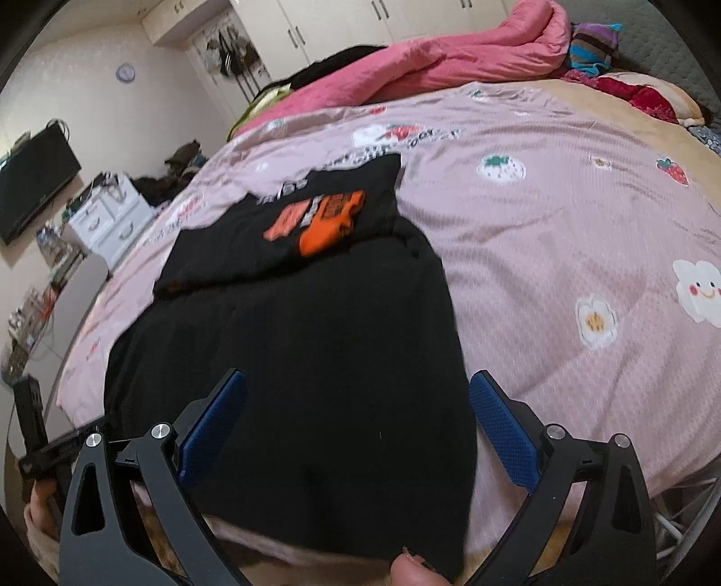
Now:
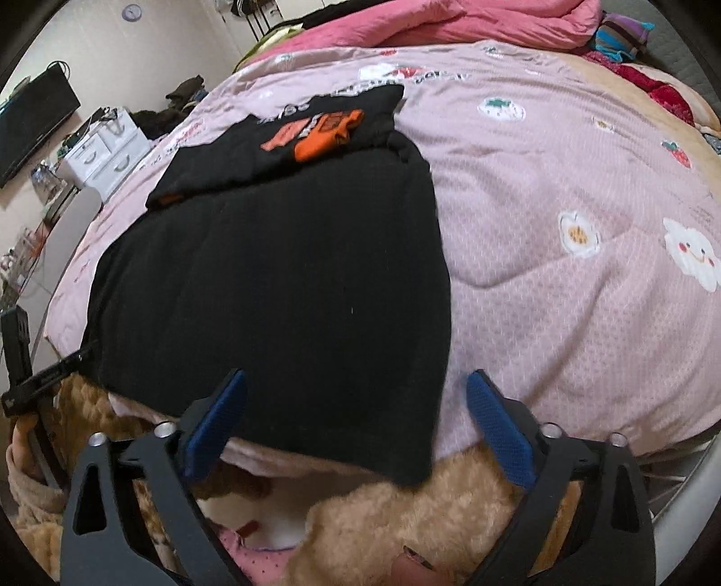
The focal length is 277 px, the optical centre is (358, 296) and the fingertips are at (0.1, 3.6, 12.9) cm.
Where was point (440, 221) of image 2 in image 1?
[459, 330]
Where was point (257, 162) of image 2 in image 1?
[262, 254]
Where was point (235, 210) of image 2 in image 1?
[244, 312]
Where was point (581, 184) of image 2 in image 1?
[592, 252]
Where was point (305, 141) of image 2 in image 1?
[309, 232]
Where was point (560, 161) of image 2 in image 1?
[568, 225]
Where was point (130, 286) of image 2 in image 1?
[146, 387]
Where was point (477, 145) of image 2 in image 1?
[486, 226]
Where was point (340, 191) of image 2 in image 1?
[353, 301]
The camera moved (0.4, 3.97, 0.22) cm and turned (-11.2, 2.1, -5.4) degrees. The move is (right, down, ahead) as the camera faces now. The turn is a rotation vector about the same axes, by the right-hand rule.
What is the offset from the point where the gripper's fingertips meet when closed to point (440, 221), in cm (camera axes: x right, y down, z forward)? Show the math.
In image 1: (459, 330)
Lens distortion: too large to triangulate
Depth by eye: about 15.7 cm
Right of the camera: about 4.9 cm
Down from the camera: about -4.5 cm
From the fingertips = (right, down, depth) - fingertips = (4.9, -4.5, 15.7) - (0.1, 3.6, 12.9) = (4.8, -8.1, 2.8) cm
Would the fingertips close on that exact spot? no
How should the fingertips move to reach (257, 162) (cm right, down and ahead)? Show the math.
In image 1: (262, 254)
Lens distortion: too large to triangulate
Depth by eye: about 26.8 cm
Right of the camera: about -11.2 cm
Down from the camera: about -14.9 cm
From the fingertips = (right, down, depth) - fingertips = (-11.2, -14.9, 26.8) - (0.1, 3.6, 12.9) = (-11.3, -18.5, 13.9) cm
Would the fingertips close on that exact spot? no
